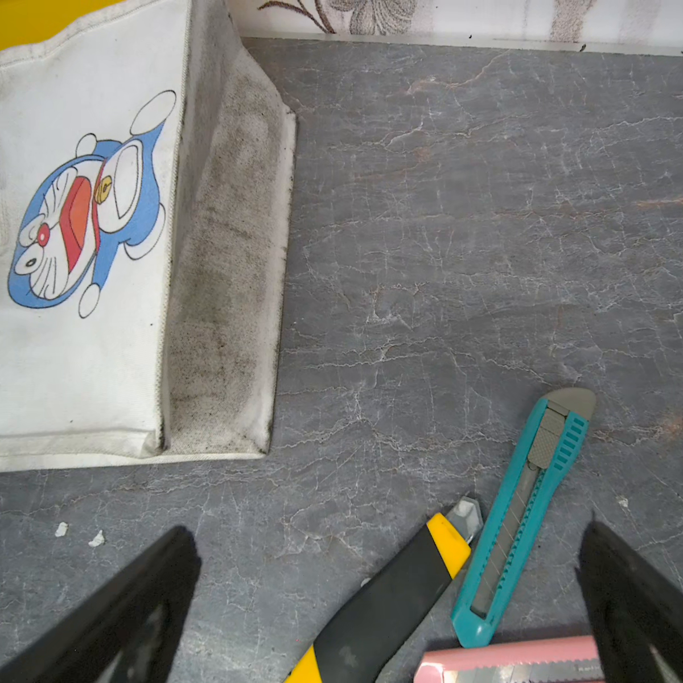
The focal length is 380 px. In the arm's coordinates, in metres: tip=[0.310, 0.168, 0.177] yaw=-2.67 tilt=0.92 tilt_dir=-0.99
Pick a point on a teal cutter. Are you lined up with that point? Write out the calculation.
Teal cutter: pixel (548, 447)
Going straight down, the gripper lands at: (417, 541)
Gap right in the picture ≈ 0.084 m
Gap up in the picture ≈ 0.050 m
Picture right, in the arm's axes = (cos(yaw), sin(yaw)) = (cos(-2.67), sin(-2.67)) = (-0.891, -0.454)
Picture up, in the arm's axes = (-sin(yaw), cos(yaw)) = (0.454, -0.891)
Move = gap right × picture right + gap up × picture up = 0.084 × (-0.891, -0.454) + 0.050 × (0.454, -0.891) = (-0.052, -0.083) m
New position = tip + move = (0.310, 0.168) + (-0.052, -0.083) = (0.258, 0.085) m
Length of the move = √((-0.052)² + (-0.083)²) = 0.098 m
Lined up (within 0.02 m)? 0.098 ≥ 0.02, so no
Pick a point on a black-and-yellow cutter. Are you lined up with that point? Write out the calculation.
Black-and-yellow cutter: pixel (347, 655)
Going straight down, the gripper lands at: (417, 541)
Gap right in the picture ≈ -0.040 m
Gap up in the picture ≈ -0.054 m
Picture right, in the arm's axes = (cos(yaw), sin(yaw)) = (cos(-2.67), sin(-2.67)) = (-0.891, -0.454)
Picture up, in the arm's axes = (-sin(yaw), cos(yaw)) = (0.454, -0.891)
Move = gap right × picture right + gap up × picture up = -0.040 × (-0.891, -0.454) + (-0.054) × (0.454, -0.891) = (0.011, 0.066) m
New position = tip + move = (0.310, 0.168) + (0.011, 0.066) = (0.321, 0.234) m
Length of the move = √(0.011² + 0.066²) = 0.067 m
Lined up (within 0.02 m)? 0.067 ≥ 0.02, so no
